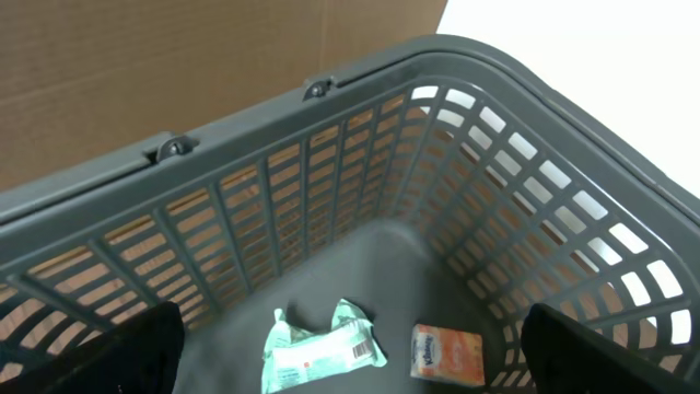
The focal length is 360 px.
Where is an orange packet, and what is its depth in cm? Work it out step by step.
Position in the image: (448, 356)
Edges: (413, 350), (483, 361)
Size in the image = √((483 - 413)² + (361 - 350)²) = 71 px
Real size ≈ 7.5 cm
Depth = focal length × real size / size in the image = 360 × 7.5 / 71 = 38.0 cm
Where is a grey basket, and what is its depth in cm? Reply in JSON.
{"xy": [423, 140], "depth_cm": 36.3}
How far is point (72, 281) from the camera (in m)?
0.213
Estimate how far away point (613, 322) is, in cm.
28.2
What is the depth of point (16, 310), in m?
0.209
